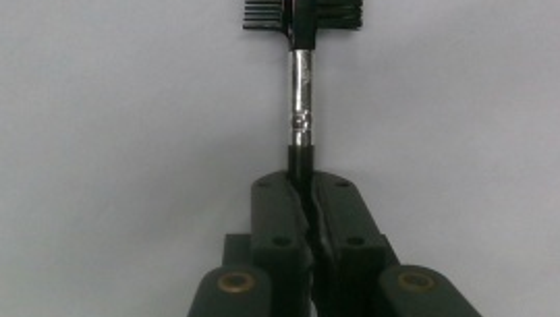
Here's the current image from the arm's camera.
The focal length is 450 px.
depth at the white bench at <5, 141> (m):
0.10
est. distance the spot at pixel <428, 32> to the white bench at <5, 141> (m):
0.10
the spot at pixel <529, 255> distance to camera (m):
0.11
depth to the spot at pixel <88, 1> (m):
0.09
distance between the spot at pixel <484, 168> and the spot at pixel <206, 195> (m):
0.07
